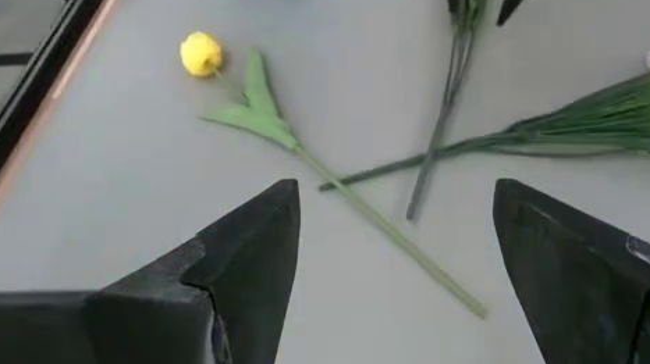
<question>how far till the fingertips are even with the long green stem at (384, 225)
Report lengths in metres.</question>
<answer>about 0.153 m</answer>
